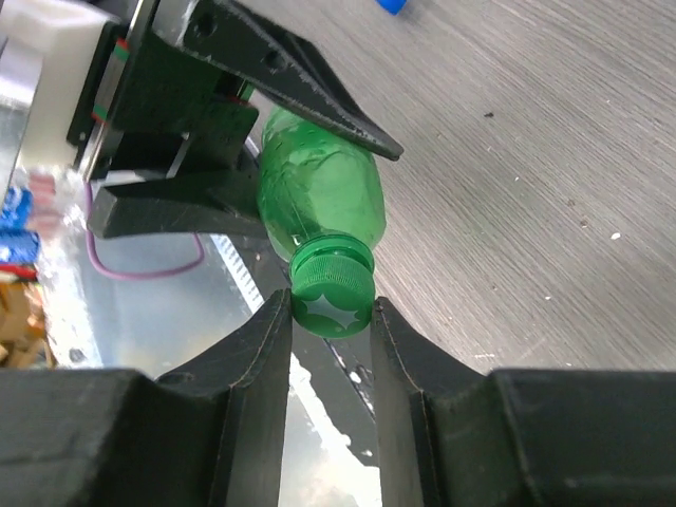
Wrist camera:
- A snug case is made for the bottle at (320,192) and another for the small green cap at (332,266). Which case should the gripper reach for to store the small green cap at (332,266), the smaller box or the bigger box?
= the smaller box
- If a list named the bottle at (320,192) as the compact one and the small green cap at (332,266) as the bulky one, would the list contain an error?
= yes
